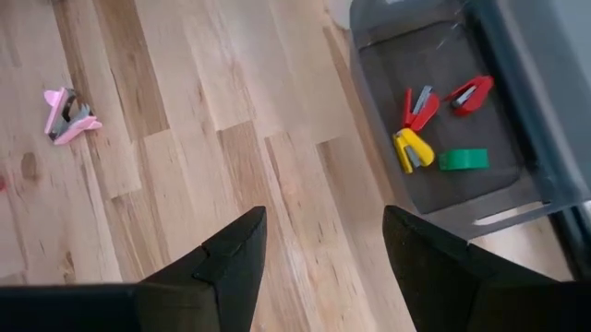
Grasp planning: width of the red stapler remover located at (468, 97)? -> Roughly 2.4 cm.
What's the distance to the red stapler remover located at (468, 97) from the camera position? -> Roughly 26.9 cm.
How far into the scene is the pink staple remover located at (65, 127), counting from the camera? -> Roughly 29.4 cm.
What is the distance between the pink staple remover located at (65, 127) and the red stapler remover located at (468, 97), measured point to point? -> Roughly 38.9 cm.
